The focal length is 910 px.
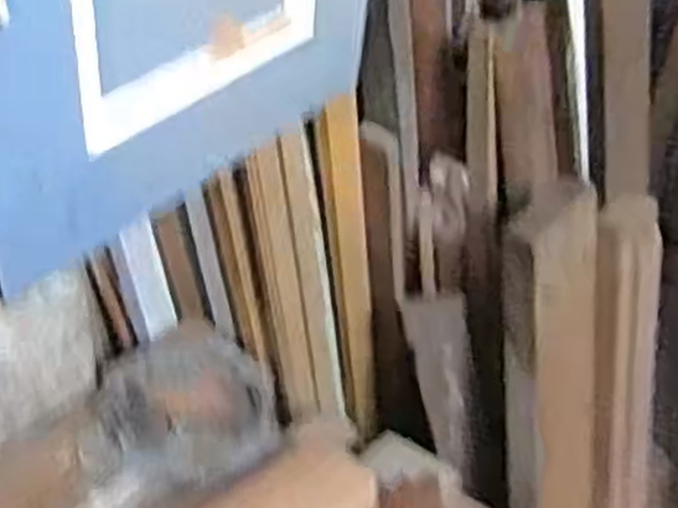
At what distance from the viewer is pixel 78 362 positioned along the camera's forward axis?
126.5 centimetres

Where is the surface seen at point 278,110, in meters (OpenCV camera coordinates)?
(-0.079, -0.181, 1.151)

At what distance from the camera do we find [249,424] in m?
1.342

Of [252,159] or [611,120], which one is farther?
[611,120]

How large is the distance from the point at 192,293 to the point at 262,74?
431 mm

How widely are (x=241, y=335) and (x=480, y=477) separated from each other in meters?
0.458

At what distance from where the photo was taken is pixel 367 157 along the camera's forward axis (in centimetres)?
120.2

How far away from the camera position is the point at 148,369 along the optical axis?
4.311ft

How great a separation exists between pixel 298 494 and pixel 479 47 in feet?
2.144

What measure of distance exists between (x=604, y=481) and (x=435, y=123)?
0.667 m

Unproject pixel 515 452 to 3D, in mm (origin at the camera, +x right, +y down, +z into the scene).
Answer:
(263, 303, 1420)

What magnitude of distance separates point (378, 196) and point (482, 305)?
0.267 m

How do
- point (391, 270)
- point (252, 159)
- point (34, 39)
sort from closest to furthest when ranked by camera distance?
point (34, 39) < point (252, 159) < point (391, 270)

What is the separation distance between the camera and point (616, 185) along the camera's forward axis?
1386mm

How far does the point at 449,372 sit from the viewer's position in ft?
4.758

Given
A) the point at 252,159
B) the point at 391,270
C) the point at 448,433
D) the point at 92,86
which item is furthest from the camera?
the point at 448,433

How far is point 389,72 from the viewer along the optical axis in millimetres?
1158

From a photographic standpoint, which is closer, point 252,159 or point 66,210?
point 66,210

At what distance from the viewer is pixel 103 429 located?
1.262 metres

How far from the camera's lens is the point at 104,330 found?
1.447 m

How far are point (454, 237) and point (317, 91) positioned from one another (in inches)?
13.89

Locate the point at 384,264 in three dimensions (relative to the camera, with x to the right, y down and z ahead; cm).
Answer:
(6.4, 1.6, 135.8)

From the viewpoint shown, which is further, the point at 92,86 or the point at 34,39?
the point at 92,86
